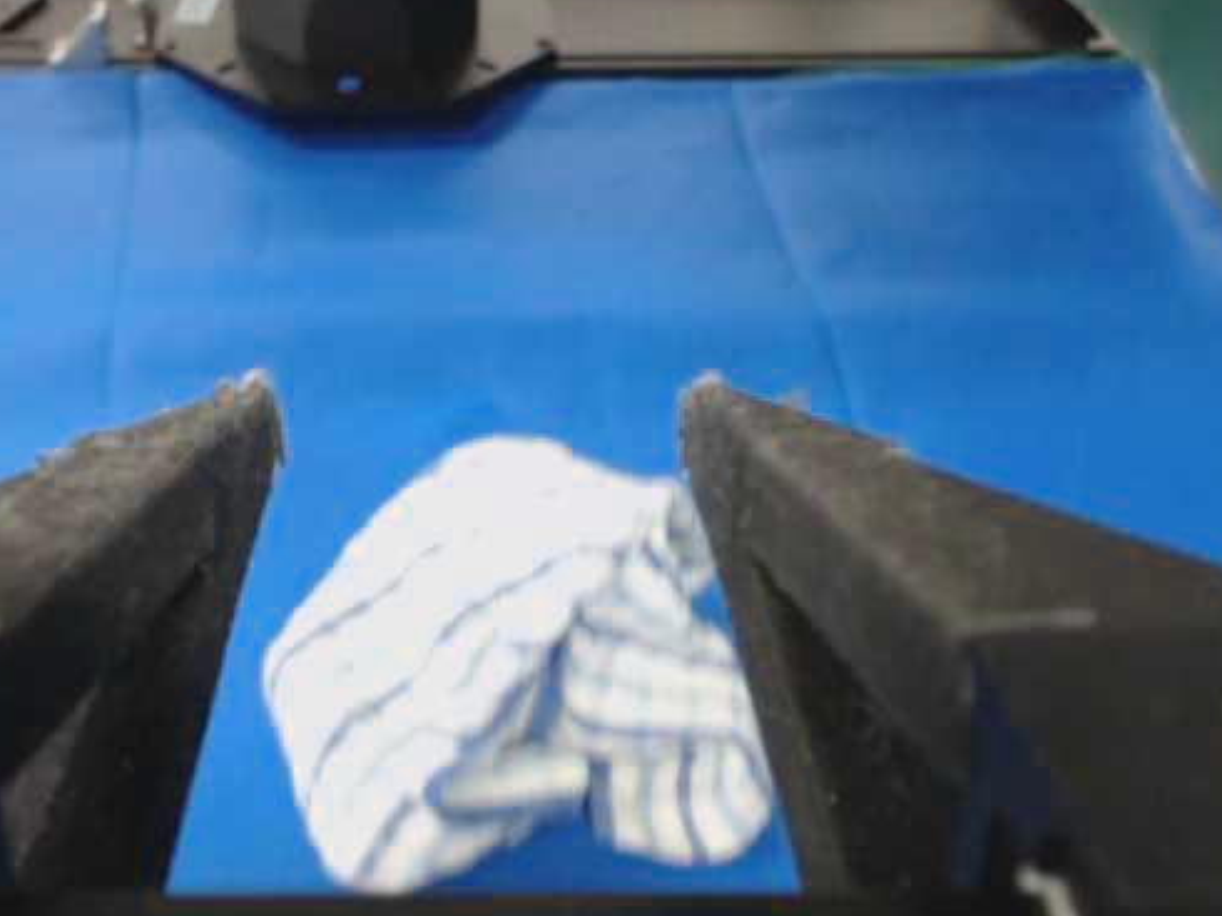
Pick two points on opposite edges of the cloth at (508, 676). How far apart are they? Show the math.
Actual size ≈ 12.2 cm
Endpoints: (282, 739), (704, 622)
Apparent size = √((704 − 282)² + (739 − 622)²) = 438 px
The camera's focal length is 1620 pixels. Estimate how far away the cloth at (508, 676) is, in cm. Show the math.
Distance = focal length × actual size ÷ apparent size = 1620 × 12.2 ÷ 438 = 45.1 cm
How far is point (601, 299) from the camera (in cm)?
68.2
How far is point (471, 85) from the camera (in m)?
0.790
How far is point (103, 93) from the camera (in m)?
0.803
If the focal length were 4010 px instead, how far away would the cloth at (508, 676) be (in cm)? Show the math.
Distance = focal length × actual size ÷ apparent size = 4010 × 12.2 ÷ 438 = 111.7 cm
